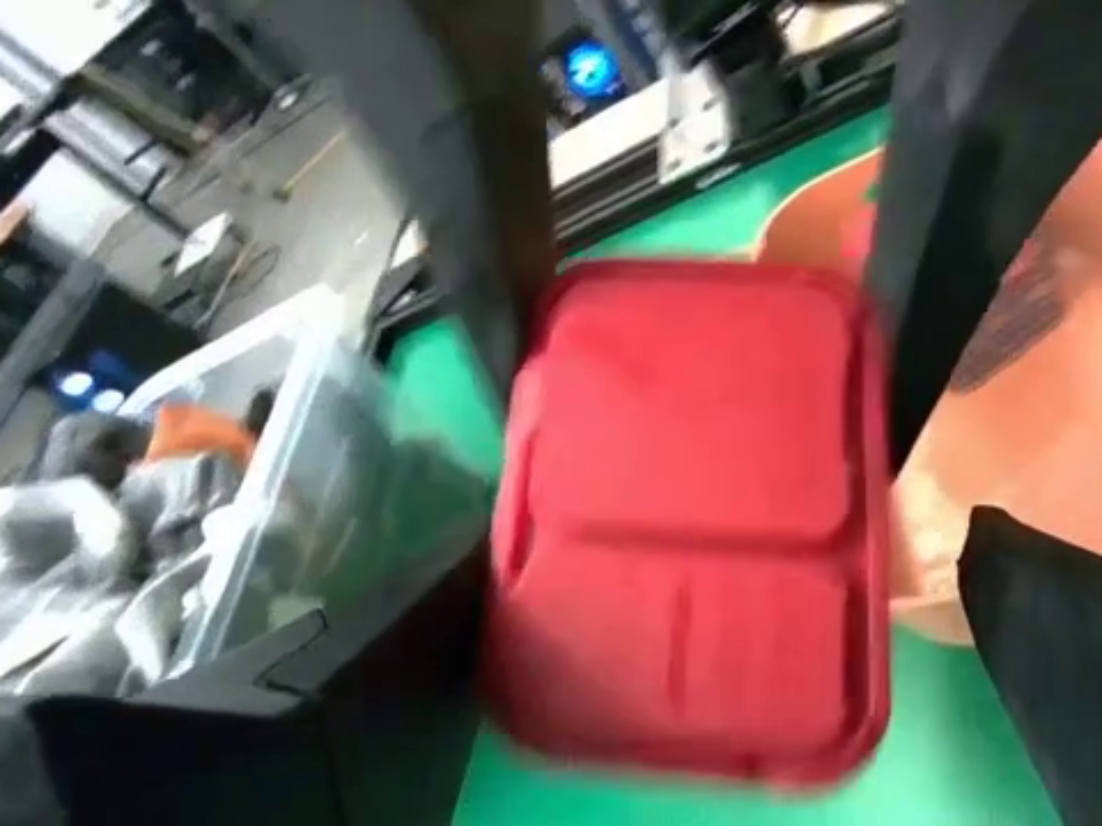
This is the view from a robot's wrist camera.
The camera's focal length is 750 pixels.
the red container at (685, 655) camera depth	8.3 centimeters
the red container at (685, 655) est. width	4.7 centimeters
